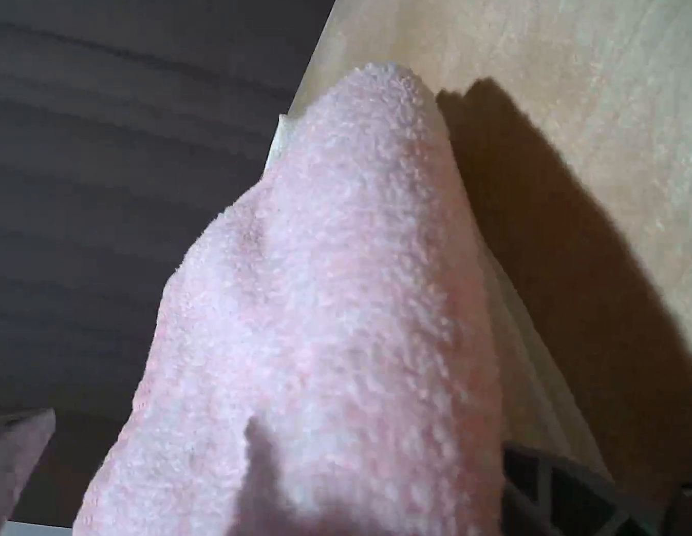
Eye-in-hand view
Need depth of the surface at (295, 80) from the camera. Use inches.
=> 38.5
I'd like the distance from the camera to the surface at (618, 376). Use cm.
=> 12.3
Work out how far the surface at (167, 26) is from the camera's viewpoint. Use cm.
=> 85.0
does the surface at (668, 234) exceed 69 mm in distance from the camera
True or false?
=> True
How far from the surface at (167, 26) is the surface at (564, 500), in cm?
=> 97.0
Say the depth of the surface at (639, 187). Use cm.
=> 12.7
